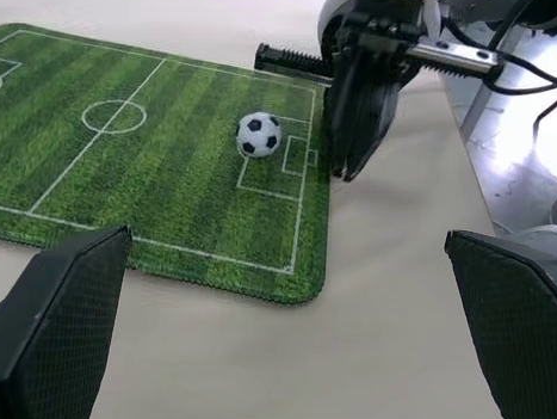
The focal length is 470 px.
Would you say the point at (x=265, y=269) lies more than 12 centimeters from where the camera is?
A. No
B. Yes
B
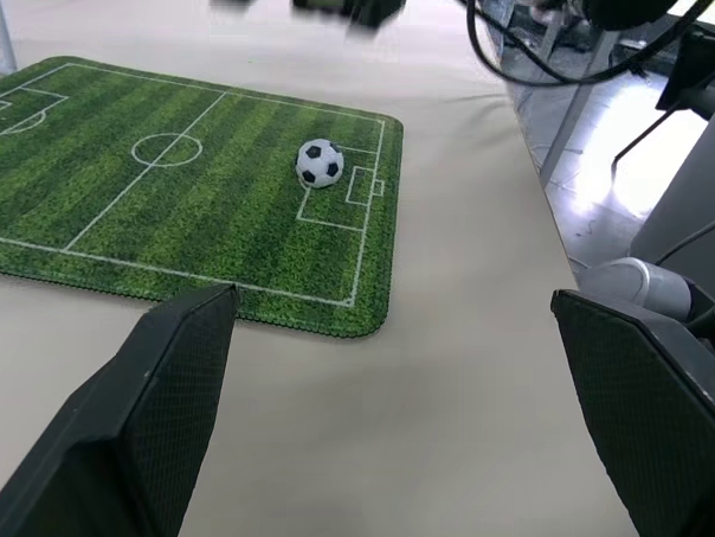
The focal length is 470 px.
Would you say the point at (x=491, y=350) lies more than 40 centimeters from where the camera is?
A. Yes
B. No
B
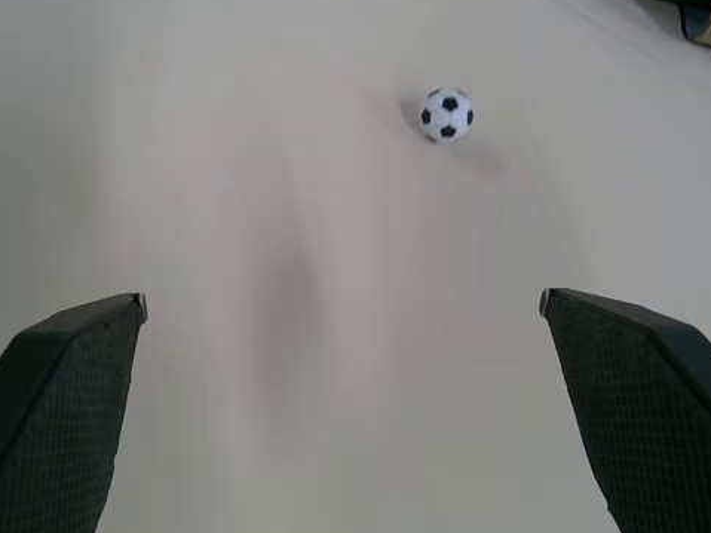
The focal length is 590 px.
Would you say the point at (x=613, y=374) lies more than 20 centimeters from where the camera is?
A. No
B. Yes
A
